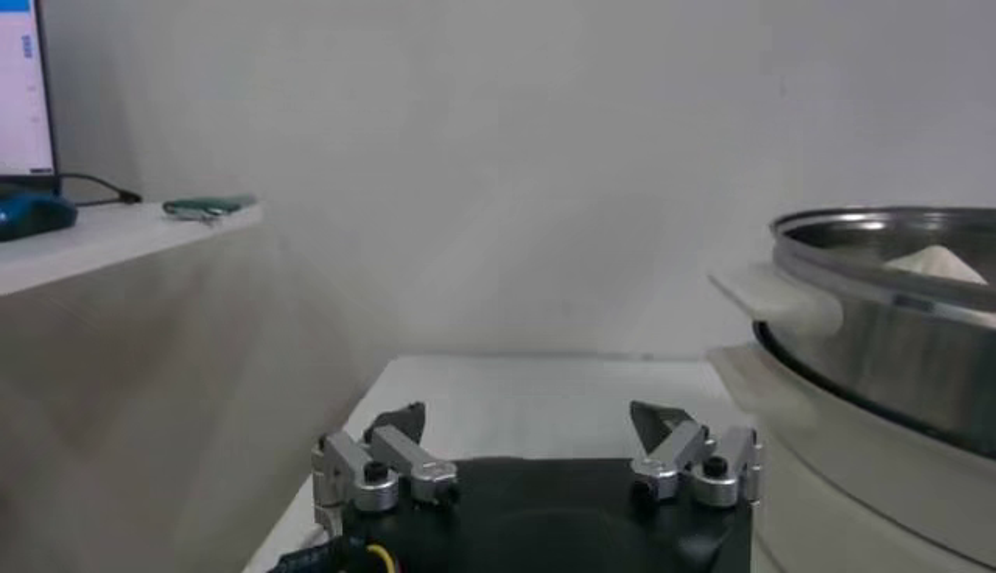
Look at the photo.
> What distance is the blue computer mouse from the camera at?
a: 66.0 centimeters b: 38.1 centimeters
b
